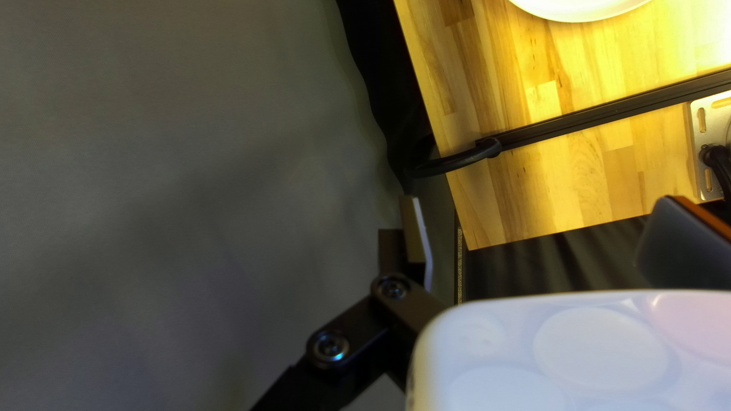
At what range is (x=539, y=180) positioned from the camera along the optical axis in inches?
20.90

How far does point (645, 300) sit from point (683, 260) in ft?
0.227

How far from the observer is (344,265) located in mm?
445

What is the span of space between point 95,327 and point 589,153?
529 mm

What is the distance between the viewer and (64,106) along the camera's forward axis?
0.235m

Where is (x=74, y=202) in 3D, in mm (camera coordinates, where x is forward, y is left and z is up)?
(229, 163, 7)

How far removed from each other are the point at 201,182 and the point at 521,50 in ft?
1.272

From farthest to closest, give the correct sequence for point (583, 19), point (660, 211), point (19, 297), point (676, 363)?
1. point (583, 19)
2. point (19, 297)
3. point (660, 211)
4. point (676, 363)

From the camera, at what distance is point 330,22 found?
527 mm

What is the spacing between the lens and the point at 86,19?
10.13 inches

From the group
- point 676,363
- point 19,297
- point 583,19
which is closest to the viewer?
point 676,363

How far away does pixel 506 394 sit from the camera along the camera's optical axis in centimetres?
6.4

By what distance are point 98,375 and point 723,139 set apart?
0.631 metres

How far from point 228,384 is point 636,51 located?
525 mm

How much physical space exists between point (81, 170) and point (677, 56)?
56.7 cm

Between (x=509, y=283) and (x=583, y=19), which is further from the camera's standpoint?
(x=509, y=283)

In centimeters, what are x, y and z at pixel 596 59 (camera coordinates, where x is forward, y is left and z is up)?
(46.3, -26.3, 17.7)

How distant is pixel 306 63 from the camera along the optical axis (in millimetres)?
470

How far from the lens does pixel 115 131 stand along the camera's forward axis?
10.14 inches

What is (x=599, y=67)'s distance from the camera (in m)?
0.465

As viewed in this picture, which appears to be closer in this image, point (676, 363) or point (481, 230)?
point (676, 363)

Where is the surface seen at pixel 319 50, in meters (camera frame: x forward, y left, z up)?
(0.504, 0.056, 0.203)

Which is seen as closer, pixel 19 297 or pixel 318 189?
pixel 19 297
